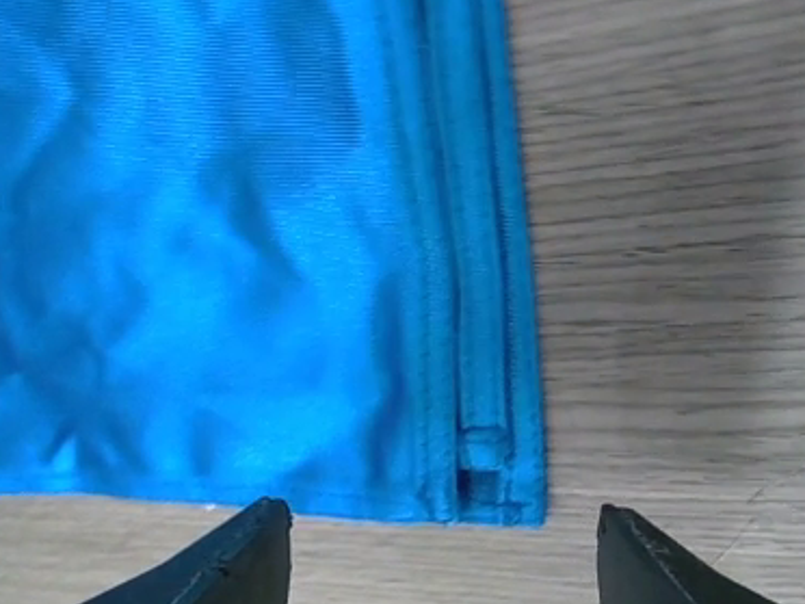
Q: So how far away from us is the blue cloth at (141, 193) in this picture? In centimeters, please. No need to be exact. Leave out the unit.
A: 17
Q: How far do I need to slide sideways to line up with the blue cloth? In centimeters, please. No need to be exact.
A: left by 6
